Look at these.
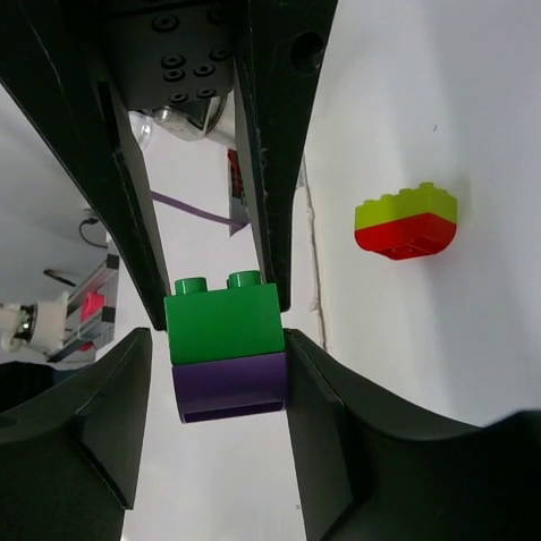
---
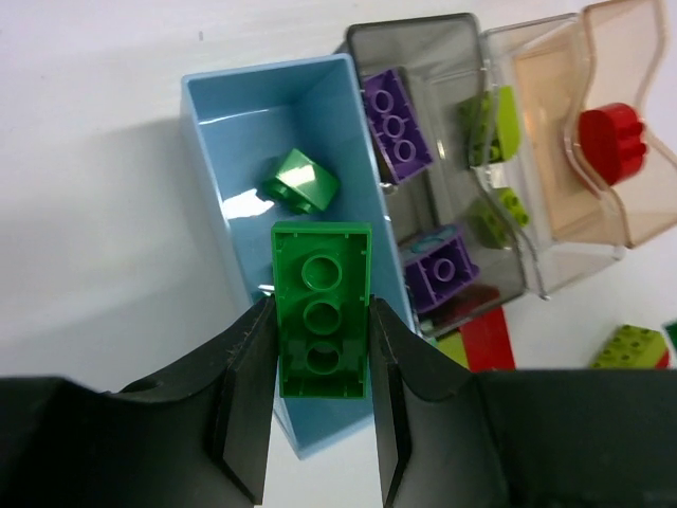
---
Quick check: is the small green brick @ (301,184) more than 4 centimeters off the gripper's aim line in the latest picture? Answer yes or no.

No.

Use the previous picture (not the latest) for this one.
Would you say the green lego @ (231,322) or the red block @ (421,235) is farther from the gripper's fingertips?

red block

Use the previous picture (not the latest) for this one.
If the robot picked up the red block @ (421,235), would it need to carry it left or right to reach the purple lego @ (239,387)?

left

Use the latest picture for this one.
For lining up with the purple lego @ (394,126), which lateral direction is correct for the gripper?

right

